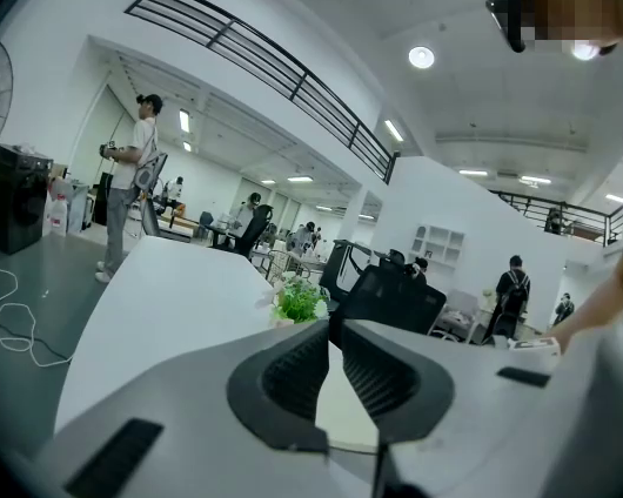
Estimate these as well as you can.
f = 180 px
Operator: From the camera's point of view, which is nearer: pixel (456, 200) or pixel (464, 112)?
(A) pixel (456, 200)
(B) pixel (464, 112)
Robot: (A)
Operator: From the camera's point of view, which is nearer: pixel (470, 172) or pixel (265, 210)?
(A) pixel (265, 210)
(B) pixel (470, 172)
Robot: (A)
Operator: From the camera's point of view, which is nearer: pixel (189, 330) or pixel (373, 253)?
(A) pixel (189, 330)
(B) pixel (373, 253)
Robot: (A)
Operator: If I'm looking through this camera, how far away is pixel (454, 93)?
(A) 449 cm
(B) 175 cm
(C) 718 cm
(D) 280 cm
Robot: (D)
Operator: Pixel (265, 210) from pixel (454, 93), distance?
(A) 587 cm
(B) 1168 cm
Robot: (A)
